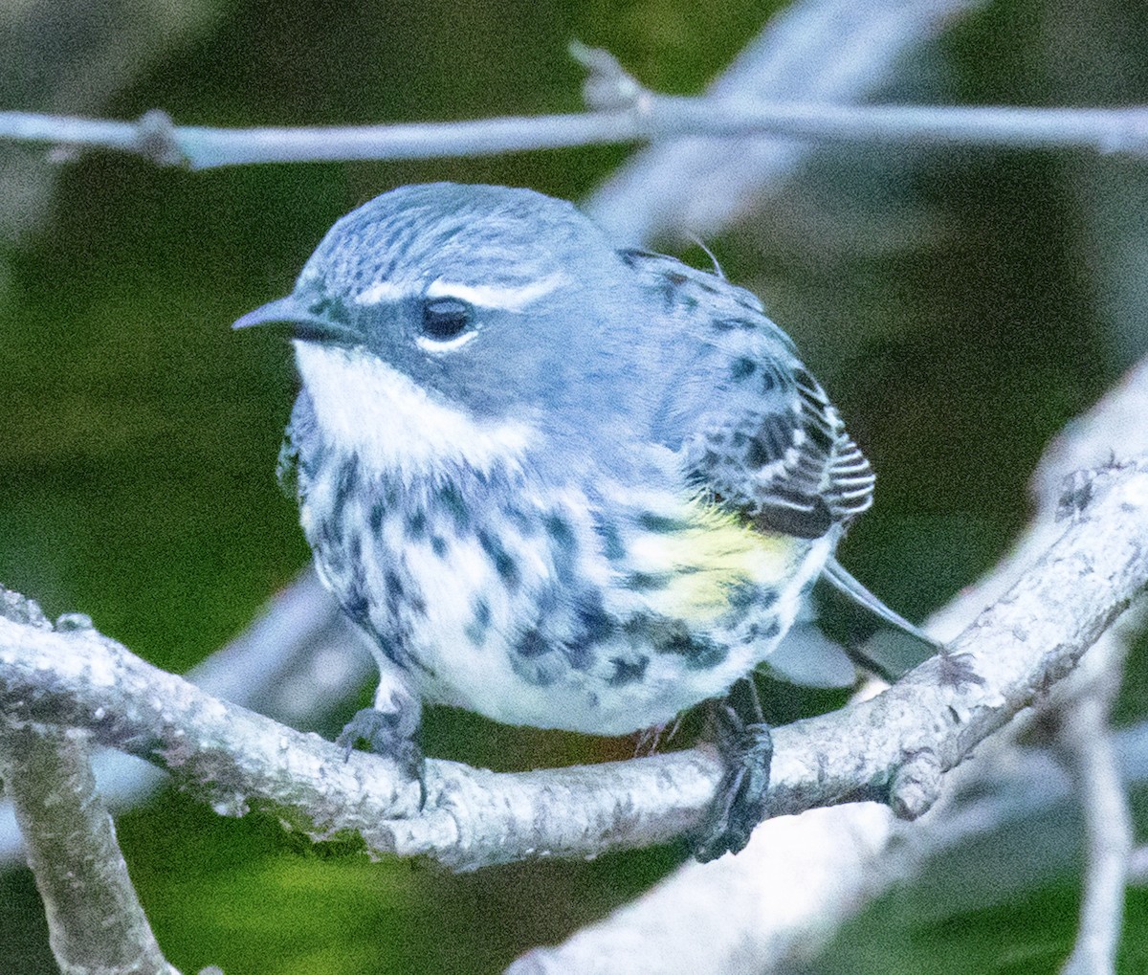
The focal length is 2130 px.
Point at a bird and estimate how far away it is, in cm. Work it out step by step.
Pixel: (556, 472)
Opposite edges: (321, 242), (767, 724)
Span in the image = sqrt((767 - 321)^2 + (724 - 242)^2) = 657 px
Actual span: about 5.7 cm
Distance from the camera = focal length * actual span / span in the image = 2130 * 5.7 / 657 = 18.5 cm
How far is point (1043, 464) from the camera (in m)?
0.208
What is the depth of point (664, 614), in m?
0.184
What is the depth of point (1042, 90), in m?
0.214
